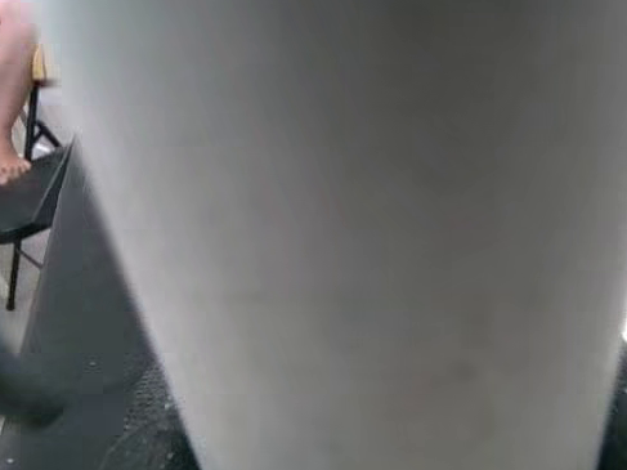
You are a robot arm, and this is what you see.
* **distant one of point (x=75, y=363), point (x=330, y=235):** Point (x=75, y=363)
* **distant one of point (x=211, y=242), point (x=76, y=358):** Point (x=76, y=358)
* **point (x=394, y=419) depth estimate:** 0.056 meters
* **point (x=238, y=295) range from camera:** 0.051 meters
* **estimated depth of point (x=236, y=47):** 0.039 meters
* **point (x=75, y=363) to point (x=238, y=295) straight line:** 0.216 meters
